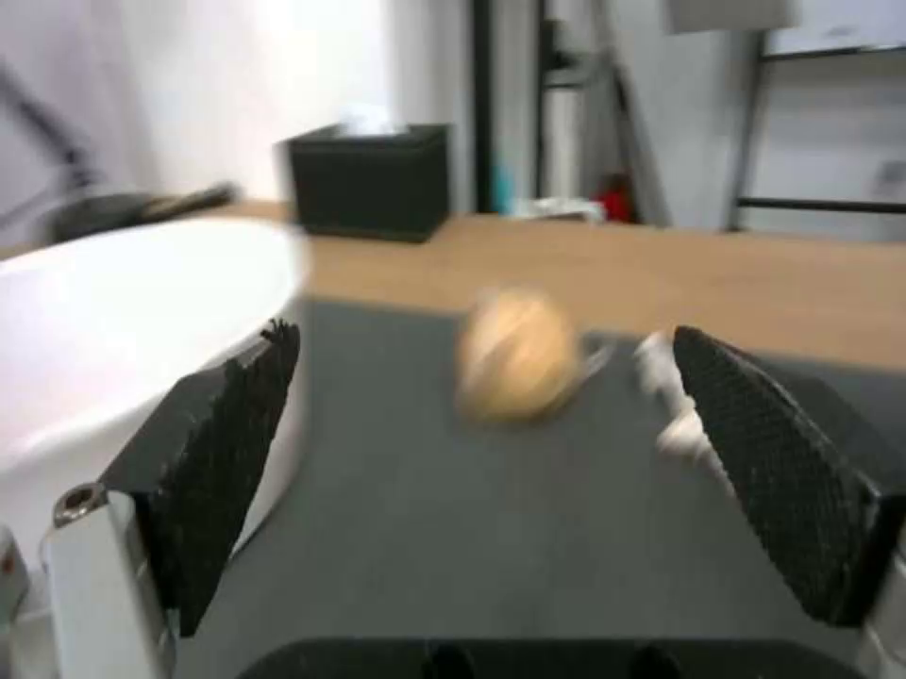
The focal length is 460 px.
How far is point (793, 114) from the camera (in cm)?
230.8
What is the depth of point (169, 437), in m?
0.08
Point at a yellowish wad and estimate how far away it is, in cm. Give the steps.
Location: (517, 355)
Endpoints: (457, 354), (583, 354)
Apparent span = 583 − 457 = 126 px
Physical span ≈ 8.5 cm
Distance = focal length × physical span / apparent span = 460 × 8.5 / 126 = 31.0 cm
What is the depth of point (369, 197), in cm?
59.1
